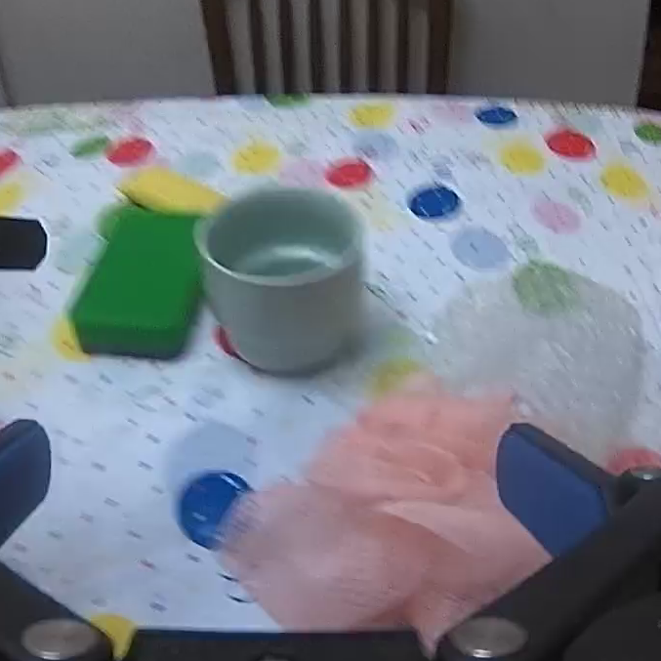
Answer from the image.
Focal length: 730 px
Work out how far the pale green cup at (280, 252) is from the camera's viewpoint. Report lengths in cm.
43.1 cm

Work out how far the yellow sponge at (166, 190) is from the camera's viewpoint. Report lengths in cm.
53.5 cm

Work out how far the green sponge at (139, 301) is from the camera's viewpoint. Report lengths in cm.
41.8 cm

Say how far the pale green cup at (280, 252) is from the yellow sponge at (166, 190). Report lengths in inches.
5.6 in

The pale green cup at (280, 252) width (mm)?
81 mm

